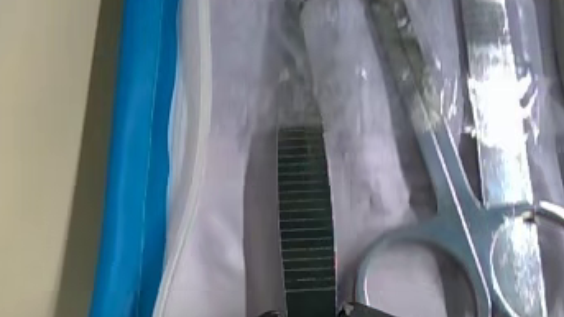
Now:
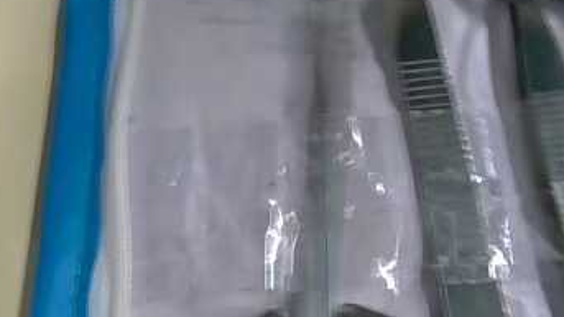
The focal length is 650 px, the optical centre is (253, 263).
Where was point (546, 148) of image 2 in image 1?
out of view
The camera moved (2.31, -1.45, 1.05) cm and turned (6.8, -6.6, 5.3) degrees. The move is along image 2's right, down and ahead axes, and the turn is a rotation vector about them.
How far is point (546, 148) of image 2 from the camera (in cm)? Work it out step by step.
Match in image 1: out of view, so can't triangulate
Depth: about 11.7 cm
